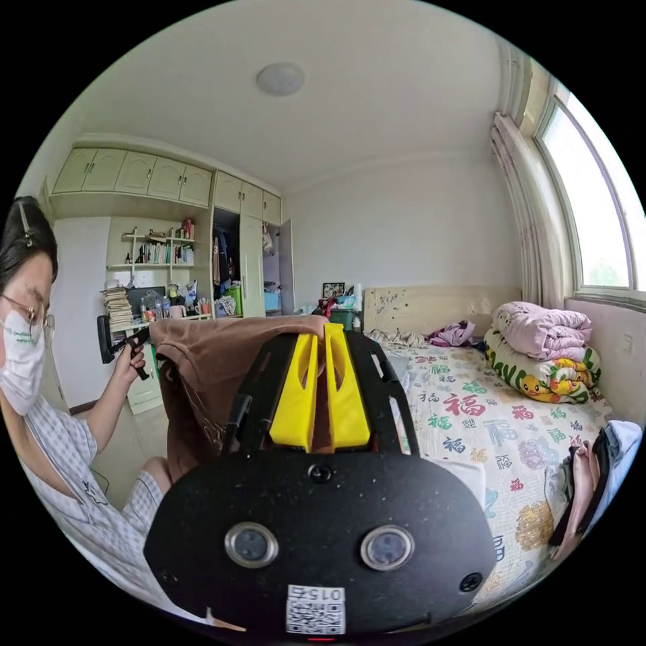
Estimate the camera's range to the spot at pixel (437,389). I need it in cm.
Around 103.3 cm

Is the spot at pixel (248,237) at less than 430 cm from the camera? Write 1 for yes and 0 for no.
1

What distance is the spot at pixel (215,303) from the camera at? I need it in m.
Around 2.461 m

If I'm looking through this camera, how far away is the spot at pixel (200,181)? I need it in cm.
Around 193.7 cm

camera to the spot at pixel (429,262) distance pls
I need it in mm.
Around 2250 mm

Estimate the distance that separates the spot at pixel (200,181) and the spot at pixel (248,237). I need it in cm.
Around 120.1 cm

